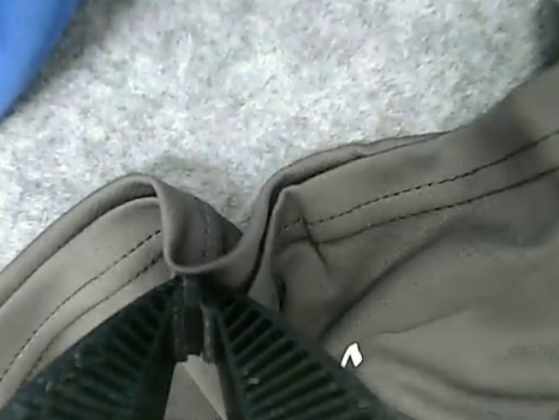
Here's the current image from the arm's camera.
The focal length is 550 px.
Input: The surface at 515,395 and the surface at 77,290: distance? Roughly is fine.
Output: Approximately 12 centimeters
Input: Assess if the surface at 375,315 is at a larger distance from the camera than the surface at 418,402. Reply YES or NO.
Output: NO
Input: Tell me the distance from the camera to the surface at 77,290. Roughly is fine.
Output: Approximately 13 centimeters
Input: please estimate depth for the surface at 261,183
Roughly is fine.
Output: Approximately 14 centimeters
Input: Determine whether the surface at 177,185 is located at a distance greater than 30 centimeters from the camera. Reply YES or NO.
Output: NO
